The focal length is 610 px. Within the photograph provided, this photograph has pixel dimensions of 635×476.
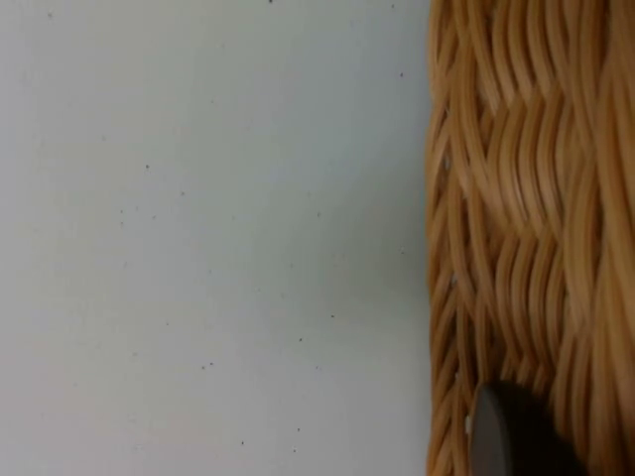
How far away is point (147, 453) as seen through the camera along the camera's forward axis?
0.182m

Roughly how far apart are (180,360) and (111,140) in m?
0.067

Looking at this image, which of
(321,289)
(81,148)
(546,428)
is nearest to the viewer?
(546,428)

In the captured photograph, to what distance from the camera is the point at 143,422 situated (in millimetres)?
180

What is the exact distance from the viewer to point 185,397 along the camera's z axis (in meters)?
0.186

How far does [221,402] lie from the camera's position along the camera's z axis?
0.627 ft

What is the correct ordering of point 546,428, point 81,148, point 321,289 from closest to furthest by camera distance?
point 546,428 → point 81,148 → point 321,289

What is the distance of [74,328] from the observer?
166mm

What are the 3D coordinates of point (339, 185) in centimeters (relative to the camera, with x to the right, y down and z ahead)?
(0.6, -2.0, 19.0)

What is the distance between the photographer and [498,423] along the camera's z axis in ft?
0.329

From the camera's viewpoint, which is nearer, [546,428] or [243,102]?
[546,428]

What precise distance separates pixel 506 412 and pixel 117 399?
116 mm

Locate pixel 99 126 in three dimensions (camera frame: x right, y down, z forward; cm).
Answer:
(-5.8, -3.2, 16.1)

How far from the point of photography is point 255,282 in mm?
189

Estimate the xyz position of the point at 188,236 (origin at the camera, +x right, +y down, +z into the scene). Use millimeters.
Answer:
(-39, -4, 178)

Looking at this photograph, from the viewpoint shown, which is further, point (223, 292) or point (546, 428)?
point (223, 292)

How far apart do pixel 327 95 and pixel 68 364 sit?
0.108m

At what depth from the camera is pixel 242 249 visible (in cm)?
18.6

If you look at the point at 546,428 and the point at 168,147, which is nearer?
the point at 546,428

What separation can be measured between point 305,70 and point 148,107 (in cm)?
4.9

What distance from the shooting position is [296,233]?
18.9 centimetres

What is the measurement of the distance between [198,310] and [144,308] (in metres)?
0.016
